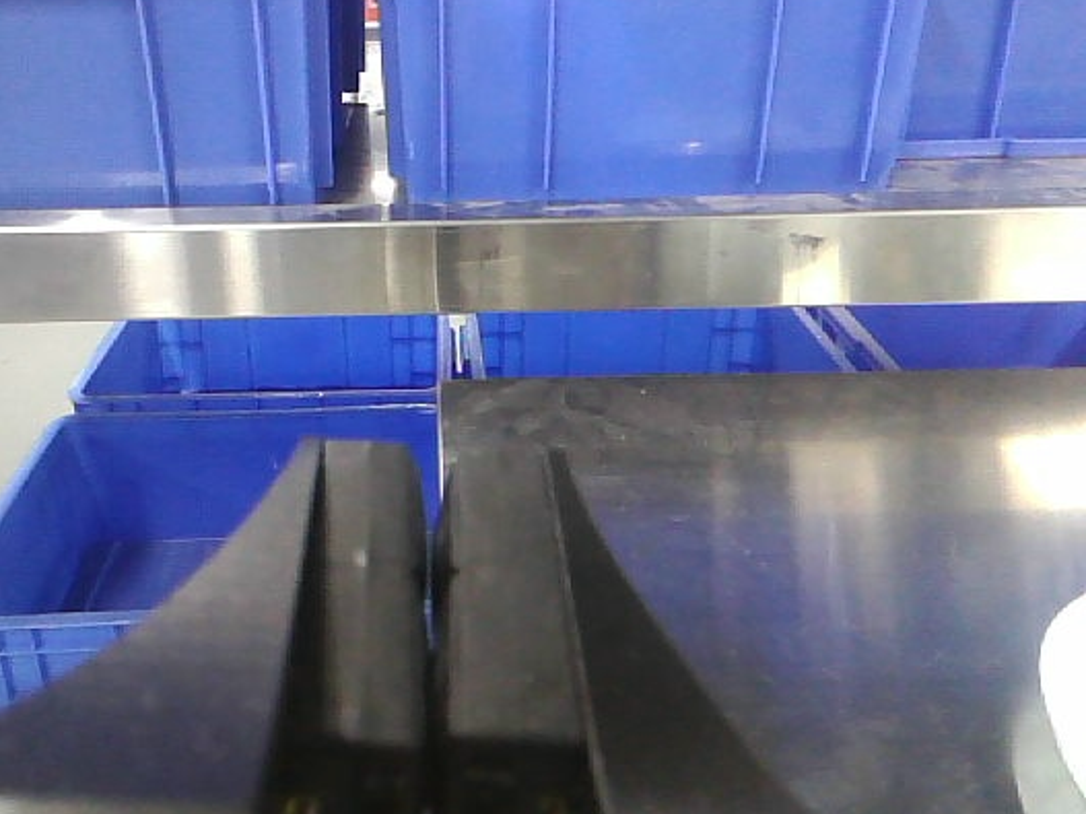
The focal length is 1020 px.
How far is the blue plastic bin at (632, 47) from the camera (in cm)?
61.3
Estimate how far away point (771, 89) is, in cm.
62.8
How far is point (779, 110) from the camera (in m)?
0.635
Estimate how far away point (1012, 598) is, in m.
0.437
